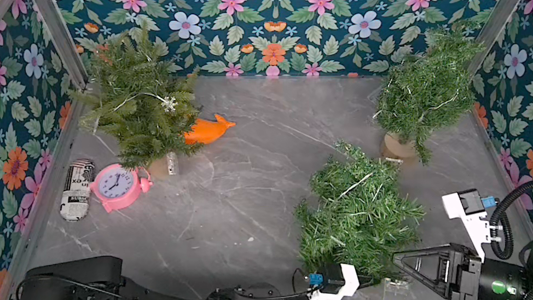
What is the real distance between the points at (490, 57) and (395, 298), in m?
0.737
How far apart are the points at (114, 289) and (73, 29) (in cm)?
86.7
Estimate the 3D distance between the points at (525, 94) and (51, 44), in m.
1.257
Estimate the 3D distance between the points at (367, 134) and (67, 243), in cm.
78.8
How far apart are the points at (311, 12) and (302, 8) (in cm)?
3.2
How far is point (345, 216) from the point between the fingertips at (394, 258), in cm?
9.0
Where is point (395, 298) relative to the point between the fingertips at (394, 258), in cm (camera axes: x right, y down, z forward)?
10.0, 18.0, 27.2
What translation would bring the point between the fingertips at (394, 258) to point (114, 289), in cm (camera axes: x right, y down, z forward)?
-36.0, 0.4, -9.2
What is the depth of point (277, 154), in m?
1.061
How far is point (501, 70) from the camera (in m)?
1.098
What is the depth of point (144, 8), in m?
1.077
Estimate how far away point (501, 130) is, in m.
1.104
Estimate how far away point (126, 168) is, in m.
0.824
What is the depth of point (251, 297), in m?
0.536
